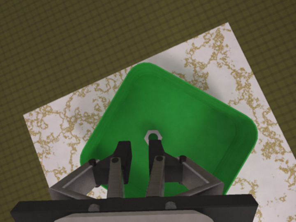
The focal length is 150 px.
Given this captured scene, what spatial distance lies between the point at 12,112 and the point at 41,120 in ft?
3.945

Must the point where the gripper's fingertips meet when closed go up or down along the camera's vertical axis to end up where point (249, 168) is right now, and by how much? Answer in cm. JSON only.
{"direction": "down", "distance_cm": 8.7}

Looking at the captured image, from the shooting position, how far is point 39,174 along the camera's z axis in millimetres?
1152

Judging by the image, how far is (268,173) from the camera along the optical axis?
0.298m

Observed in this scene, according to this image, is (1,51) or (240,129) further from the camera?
(1,51)

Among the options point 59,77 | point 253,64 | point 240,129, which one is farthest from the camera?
point 59,77

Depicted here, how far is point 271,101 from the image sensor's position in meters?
1.039

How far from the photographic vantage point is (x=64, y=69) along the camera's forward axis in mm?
1173

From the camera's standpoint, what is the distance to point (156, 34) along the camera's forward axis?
1.126m

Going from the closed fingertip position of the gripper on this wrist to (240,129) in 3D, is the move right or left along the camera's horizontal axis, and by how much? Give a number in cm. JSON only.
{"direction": "right", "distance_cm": 18.5}

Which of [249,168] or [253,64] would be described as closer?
[249,168]

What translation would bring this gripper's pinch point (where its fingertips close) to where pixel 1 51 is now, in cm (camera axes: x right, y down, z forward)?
(-120.8, -52.5, 110.2)

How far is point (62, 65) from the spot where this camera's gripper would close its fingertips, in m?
1.310

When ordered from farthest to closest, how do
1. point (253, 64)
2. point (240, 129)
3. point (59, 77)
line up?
point (59, 77), point (253, 64), point (240, 129)

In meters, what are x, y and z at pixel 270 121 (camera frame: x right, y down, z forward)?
(0.252, 0.021, 0.301)

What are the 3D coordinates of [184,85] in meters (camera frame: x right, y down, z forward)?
(0.066, -0.047, 0.265)

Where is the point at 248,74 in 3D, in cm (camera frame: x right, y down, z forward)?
(21.1, -7.5, 30.9)

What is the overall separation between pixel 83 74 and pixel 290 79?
4.971 ft

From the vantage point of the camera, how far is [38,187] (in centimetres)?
114.8

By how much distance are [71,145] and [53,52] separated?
1.177 meters

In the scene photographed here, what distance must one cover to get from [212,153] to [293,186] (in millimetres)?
166

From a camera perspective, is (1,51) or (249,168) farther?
(1,51)

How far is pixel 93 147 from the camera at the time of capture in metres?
0.303

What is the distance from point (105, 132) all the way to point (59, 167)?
135 mm

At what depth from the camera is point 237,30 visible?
1079 millimetres

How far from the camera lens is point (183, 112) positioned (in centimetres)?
31.3

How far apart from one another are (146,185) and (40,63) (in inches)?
53.06
